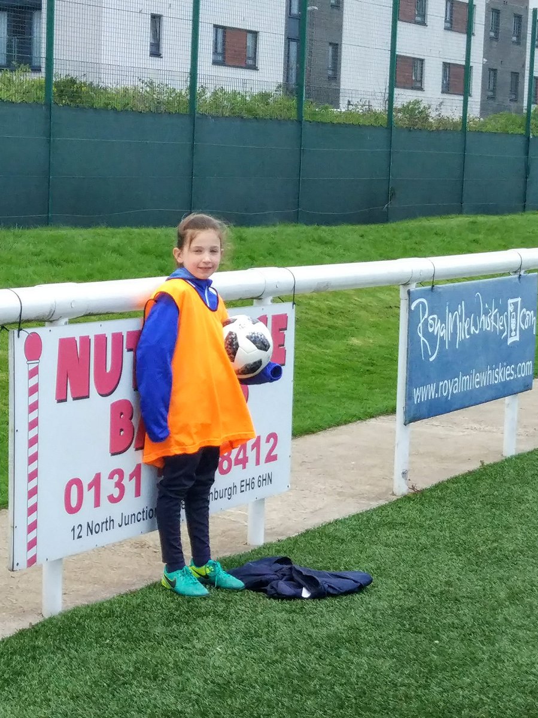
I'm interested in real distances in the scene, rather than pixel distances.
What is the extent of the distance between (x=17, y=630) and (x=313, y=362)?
5.78 metres

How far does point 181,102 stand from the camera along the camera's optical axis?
579 inches

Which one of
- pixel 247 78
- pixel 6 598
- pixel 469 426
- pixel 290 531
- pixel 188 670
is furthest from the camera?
pixel 247 78

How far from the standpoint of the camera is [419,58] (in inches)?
770

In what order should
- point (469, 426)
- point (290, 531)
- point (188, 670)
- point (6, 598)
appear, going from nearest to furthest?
1. point (188, 670)
2. point (6, 598)
3. point (290, 531)
4. point (469, 426)

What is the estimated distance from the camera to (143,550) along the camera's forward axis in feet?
15.3

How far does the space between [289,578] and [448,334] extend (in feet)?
6.86

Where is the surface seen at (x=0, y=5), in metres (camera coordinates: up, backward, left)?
(4.49, -13.58, 3.42)

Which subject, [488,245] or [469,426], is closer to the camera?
[469,426]

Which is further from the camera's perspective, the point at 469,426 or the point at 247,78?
the point at 247,78

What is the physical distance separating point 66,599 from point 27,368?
3.54 ft

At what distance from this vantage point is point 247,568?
4.30 metres

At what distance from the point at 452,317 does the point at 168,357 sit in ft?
8.13

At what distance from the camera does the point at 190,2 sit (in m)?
15.2

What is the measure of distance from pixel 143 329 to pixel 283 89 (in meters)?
13.0

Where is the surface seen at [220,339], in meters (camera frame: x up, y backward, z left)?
(0.07, -3.98, 0.18)

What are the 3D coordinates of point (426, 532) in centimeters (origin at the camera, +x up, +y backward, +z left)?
(-82, -504, -75)

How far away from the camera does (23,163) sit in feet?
42.3

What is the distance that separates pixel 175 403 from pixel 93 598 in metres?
0.87

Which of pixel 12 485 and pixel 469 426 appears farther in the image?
pixel 469 426

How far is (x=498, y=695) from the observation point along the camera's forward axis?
11.0 feet

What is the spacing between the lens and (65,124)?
43.8ft

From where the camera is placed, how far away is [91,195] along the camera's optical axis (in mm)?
13828
